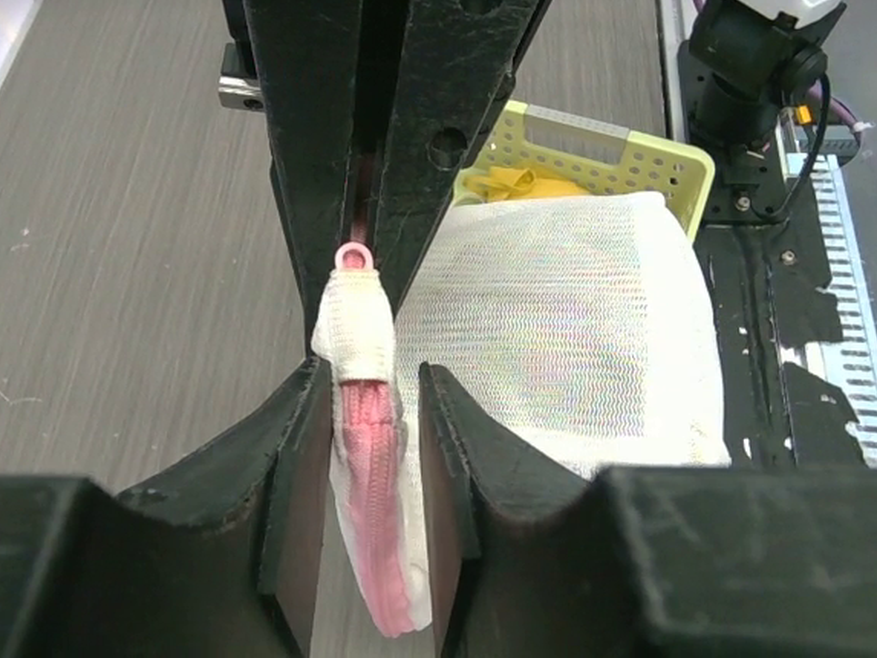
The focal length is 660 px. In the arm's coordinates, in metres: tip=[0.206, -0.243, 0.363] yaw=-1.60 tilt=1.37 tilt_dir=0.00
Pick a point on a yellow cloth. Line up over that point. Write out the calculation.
Yellow cloth: pixel (507, 182)
Where the gripper would land: (372, 373)
Gap right in the picture: about 0.051 m
Gap up in the picture: about 0.281 m
Picture right, in the arm's axes = (cos(yaw), sin(yaw)) = (cos(-1.60), sin(-1.60)) = (-0.029, -1.000)
Picture up, in the arm's axes = (-sin(yaw), cos(yaw)) = (1.000, -0.029)
Move = gap right * picture right + gap up * picture up = 0.051 * (-0.029, -1.000) + 0.281 * (1.000, -0.029) = (0.280, -0.059) m
New position = tip + move = (0.206, -0.243) + (0.280, -0.059) = (0.486, -0.302) m
Distance to move = sqrt(0.280^2 + (-0.059)^2) = 0.286 m
Already lined up (within 0.02 m)? 0.286 >= 0.02, so no
